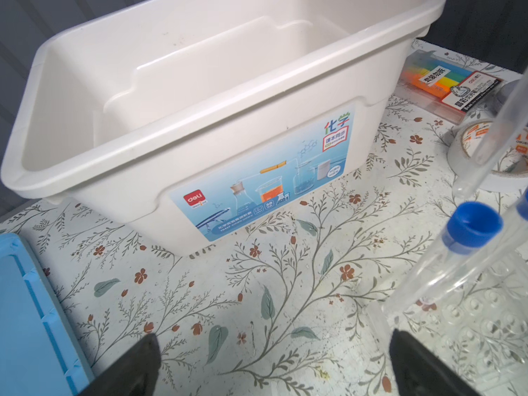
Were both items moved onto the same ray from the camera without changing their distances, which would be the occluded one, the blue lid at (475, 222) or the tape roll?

The tape roll.

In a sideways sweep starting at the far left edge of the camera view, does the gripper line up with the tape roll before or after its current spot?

After.

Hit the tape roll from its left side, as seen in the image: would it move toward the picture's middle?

No.

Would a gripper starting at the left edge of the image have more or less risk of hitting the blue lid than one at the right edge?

Less.

